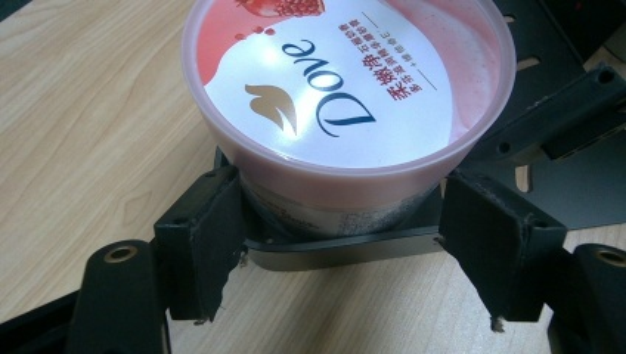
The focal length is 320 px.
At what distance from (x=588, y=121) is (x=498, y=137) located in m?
0.021

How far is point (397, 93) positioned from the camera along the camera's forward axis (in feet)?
0.256

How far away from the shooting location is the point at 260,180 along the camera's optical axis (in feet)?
0.280

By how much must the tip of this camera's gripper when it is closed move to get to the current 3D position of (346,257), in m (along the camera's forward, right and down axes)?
(0.017, 0.004, 0.025)

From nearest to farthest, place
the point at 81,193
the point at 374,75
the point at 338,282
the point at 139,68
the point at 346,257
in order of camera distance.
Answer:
the point at 374,75 → the point at 346,257 → the point at 338,282 → the point at 81,193 → the point at 139,68

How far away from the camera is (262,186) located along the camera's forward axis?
8.9 centimetres

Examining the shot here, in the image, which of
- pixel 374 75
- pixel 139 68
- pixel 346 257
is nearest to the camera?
pixel 374 75

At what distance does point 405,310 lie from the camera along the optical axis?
0.474 feet

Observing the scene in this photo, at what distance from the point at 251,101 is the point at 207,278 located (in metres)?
0.044

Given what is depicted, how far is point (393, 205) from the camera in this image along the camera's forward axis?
0.291 ft

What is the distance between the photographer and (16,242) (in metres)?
0.163

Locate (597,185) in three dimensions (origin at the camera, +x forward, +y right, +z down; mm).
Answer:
(167, 149, 4)

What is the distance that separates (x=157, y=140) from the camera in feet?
0.614

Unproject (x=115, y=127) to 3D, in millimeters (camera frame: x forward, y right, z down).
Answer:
(192, -119, -30)

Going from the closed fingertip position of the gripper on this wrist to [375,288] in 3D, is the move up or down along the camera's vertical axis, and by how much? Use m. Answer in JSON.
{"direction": "down", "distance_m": 0.044}

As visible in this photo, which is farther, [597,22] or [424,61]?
[597,22]

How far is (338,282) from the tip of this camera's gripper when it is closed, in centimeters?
5.6

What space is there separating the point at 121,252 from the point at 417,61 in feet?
0.272

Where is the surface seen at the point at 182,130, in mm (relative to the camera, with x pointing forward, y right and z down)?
(190, -78, -28)

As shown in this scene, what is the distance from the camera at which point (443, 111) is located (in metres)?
0.076

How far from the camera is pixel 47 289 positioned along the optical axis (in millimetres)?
152

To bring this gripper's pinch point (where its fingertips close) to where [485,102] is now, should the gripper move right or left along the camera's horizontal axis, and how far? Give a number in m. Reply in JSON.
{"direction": "right", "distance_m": 0.032}

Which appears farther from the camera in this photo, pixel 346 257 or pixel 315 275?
pixel 315 275

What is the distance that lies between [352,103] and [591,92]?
60 mm

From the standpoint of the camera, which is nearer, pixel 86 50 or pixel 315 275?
pixel 315 275

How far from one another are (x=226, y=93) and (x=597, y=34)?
0.229 metres

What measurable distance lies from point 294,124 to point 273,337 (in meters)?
0.107
